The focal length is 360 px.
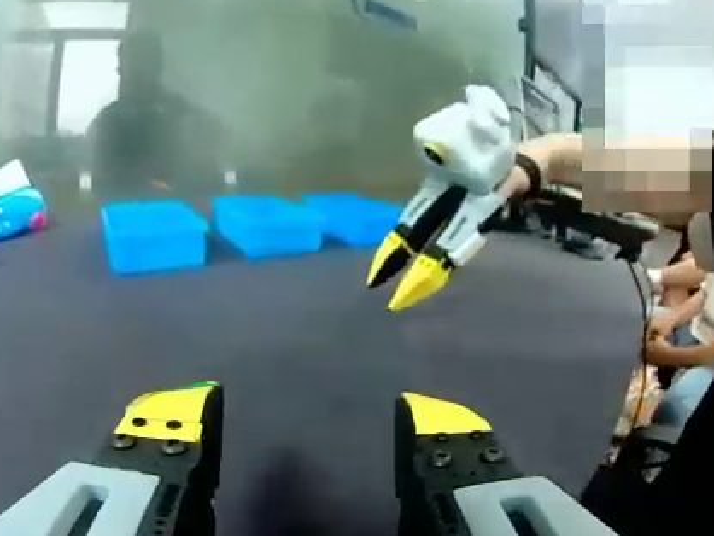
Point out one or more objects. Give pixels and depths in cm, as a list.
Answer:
- table (269,338): 27.8 cm

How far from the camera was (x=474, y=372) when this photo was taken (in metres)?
0.26

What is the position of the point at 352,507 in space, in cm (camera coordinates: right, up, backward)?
(0.1, -11.3, -14.3)

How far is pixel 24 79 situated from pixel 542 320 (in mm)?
838

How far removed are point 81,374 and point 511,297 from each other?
0.44m

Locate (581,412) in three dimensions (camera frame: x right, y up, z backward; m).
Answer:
(0.168, -0.108, -0.216)

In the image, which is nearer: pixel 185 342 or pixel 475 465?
pixel 475 465

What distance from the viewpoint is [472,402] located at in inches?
9.02

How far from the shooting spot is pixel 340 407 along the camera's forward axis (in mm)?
214

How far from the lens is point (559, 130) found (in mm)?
1014

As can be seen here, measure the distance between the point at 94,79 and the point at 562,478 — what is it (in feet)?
2.51

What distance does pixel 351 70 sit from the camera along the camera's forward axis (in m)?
0.76

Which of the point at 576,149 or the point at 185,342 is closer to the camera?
the point at 185,342

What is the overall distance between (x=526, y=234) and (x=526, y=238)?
0.05m

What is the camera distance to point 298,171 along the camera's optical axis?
2.524ft

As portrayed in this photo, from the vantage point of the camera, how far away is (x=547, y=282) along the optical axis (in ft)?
1.60

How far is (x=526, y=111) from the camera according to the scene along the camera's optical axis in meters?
0.83

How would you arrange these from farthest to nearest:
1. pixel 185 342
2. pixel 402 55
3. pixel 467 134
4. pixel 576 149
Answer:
pixel 402 55 > pixel 576 149 > pixel 467 134 > pixel 185 342
